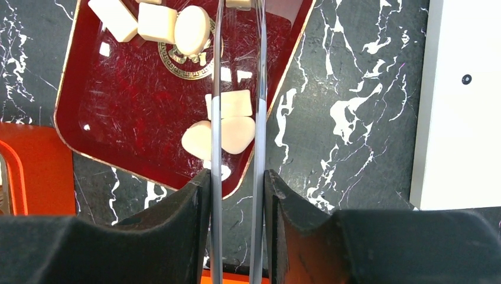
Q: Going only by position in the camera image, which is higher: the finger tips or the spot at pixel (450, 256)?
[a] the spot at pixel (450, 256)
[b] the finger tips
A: b
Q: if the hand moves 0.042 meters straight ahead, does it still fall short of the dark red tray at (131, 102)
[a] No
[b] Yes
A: b
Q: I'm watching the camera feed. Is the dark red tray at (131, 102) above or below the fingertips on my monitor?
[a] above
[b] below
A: a
